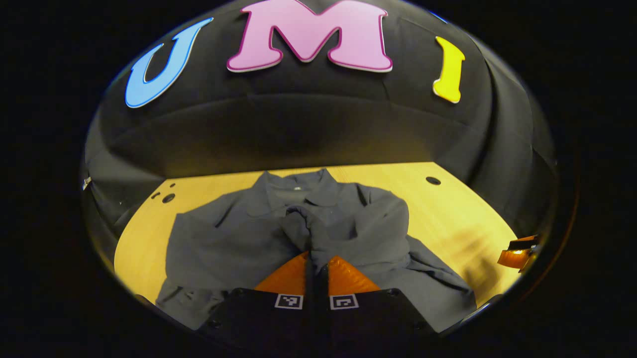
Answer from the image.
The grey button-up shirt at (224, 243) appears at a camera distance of 0.21m.
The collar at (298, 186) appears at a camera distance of 0.38m.
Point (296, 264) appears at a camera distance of 0.12m.
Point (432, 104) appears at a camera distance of 0.32m.
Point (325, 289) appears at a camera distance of 0.08m.
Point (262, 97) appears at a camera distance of 0.28m.
